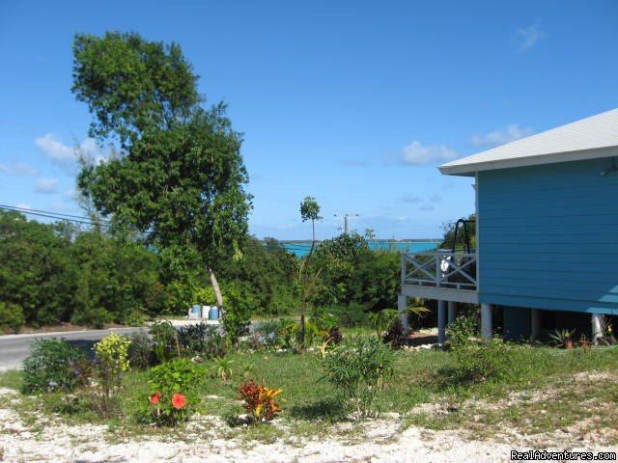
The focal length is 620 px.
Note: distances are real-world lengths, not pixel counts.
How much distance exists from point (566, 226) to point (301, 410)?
7674 mm

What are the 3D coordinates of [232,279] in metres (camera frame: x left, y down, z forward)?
(3.23, 2.01, 26.14)

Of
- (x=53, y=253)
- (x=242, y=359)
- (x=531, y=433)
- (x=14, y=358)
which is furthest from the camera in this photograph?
(x=53, y=253)

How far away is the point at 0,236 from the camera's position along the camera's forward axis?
766 inches

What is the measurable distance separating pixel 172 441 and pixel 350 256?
9.30 meters

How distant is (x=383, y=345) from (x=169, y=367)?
250 cm

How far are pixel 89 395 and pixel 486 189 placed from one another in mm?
9729

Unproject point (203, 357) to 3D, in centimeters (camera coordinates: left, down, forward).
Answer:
(207, 247, 1216)

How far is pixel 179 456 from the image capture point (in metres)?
6.02

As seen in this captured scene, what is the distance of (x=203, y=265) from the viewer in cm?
1357

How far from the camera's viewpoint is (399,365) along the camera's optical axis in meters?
10.3

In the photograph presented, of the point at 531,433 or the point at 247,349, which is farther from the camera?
the point at 247,349

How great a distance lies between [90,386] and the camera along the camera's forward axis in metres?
8.23

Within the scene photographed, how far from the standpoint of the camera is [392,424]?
6812mm

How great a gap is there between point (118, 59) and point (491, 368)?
970cm

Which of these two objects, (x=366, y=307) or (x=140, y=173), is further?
(x=366, y=307)

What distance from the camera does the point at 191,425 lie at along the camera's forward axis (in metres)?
7.14

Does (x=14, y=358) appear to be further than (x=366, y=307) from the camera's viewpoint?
No

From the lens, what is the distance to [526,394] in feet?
24.6

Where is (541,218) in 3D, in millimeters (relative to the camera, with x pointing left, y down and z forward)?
(-4891, -275, 13070)

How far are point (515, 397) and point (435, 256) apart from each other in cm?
822

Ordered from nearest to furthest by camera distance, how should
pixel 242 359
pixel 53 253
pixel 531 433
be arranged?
pixel 531 433, pixel 242 359, pixel 53 253

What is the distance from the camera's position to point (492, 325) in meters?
15.9
